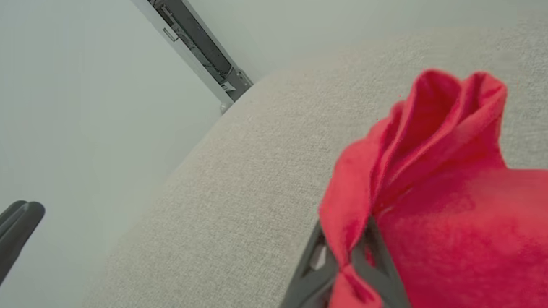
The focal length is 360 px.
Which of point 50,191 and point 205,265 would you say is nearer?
point 205,265

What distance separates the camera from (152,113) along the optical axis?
36.34 inches

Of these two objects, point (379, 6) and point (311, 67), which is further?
point (379, 6)

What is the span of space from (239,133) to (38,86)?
52.6 centimetres

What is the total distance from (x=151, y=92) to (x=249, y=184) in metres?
0.645

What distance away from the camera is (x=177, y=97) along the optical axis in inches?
37.94

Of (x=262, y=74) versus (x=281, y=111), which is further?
(x=262, y=74)

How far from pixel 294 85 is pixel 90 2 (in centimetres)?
58.4

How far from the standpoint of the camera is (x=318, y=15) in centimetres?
87.4

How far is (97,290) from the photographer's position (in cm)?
41.8

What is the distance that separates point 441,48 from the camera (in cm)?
34.5

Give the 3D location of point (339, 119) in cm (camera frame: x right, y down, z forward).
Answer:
(6.4, -3.3, 34.8)

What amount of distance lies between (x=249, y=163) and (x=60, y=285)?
0.643 meters

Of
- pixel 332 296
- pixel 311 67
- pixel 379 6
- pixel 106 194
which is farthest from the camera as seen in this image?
pixel 106 194

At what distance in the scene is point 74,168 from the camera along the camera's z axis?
2.678 feet

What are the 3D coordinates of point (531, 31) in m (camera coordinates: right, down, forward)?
(0.219, -0.106, 0.283)

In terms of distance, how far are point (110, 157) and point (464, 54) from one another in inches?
30.49

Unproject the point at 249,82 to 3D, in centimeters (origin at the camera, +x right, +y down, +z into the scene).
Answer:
(-7.7, -23.8, 126.9)

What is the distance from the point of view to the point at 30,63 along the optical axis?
2.538 ft

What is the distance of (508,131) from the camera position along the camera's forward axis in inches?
8.42

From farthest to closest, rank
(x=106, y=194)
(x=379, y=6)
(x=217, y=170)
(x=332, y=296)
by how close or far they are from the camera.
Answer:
(x=106, y=194), (x=379, y=6), (x=217, y=170), (x=332, y=296)

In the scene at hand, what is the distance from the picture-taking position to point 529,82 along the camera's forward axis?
0.774 feet

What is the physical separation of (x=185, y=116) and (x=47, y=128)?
0.299 metres
